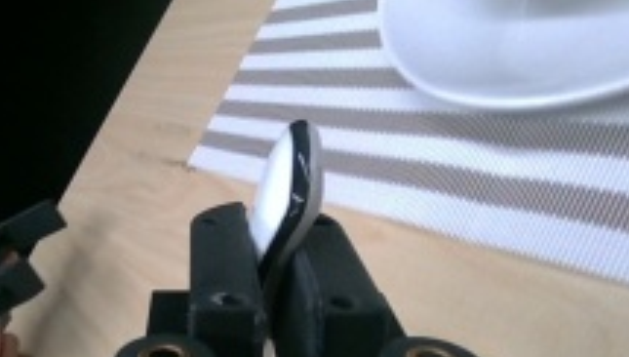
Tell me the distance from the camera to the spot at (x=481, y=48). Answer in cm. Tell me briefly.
The spot at (x=481, y=48) sits 26.2 centimeters from the camera.
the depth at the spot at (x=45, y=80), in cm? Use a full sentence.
The camera sees the spot at (x=45, y=80) at a depth of 106.6 centimeters.
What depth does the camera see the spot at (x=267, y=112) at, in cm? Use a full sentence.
Relative to the camera, the spot at (x=267, y=112) sits at a depth of 36.7 centimeters.
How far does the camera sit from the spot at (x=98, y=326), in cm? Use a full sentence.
The distance between the lens and the spot at (x=98, y=326) is 38.6 centimeters.
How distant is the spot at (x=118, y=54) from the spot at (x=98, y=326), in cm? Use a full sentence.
distance from the spot at (x=98, y=326) to the spot at (x=118, y=54) is roughly 85.1 centimeters
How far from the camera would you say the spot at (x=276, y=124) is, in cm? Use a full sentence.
The spot at (x=276, y=124) has a depth from the camera of 35.5 centimeters.
